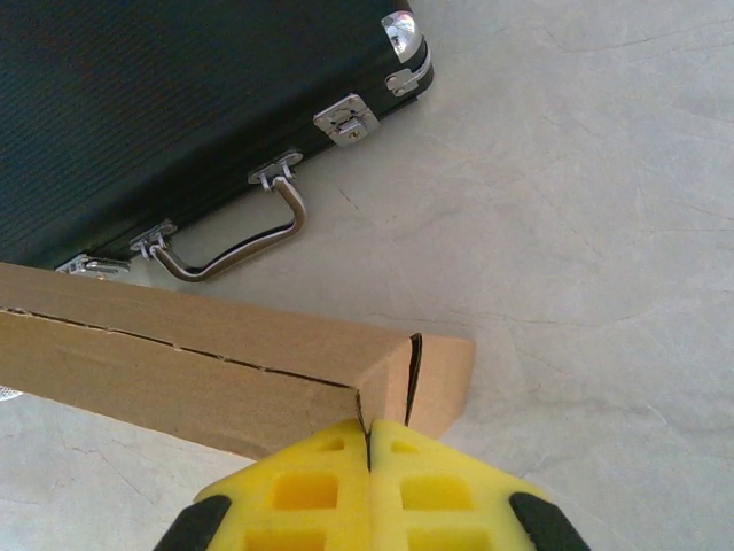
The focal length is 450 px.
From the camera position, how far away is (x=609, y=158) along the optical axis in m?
0.229

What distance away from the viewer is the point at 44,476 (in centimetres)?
34.3

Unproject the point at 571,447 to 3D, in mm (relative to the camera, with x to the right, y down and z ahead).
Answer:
(106, 86, 225)

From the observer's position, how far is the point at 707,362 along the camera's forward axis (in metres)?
0.209

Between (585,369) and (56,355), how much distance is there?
0.227 m

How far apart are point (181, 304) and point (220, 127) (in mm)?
113

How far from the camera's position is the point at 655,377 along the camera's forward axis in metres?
0.215

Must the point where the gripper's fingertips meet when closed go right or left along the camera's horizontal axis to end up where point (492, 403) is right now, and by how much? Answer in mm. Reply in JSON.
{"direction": "right", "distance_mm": 68}

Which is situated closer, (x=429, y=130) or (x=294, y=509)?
(x=294, y=509)

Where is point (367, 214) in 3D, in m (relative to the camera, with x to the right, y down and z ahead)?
(0.004, -0.038, 0.270)

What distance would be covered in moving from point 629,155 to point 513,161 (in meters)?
0.056

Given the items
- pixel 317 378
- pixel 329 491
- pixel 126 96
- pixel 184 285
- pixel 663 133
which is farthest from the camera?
pixel 184 285

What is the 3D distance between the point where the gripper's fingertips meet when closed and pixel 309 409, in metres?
0.019

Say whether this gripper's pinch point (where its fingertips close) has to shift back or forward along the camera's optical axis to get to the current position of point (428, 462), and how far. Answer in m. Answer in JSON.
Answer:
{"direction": "back", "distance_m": 0.020}

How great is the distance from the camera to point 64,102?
267mm

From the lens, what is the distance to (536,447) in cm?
23.1

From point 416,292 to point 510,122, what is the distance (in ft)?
0.351

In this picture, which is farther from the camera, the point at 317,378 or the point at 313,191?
the point at 313,191

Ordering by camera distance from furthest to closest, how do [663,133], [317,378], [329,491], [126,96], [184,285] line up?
[184,285] > [126,96] > [663,133] > [317,378] > [329,491]

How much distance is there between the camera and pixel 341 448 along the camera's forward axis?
0.080 metres

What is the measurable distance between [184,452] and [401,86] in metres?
0.268

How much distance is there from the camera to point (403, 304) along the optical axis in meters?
0.259

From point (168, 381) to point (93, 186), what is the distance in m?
0.182

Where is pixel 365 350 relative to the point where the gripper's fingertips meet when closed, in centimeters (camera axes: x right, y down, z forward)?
(-0.1, -1.6, 2.6)

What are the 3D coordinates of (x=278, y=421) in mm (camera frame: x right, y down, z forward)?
(-21, 36, 111)

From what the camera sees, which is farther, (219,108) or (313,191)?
(313,191)

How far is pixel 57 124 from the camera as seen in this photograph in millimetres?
268
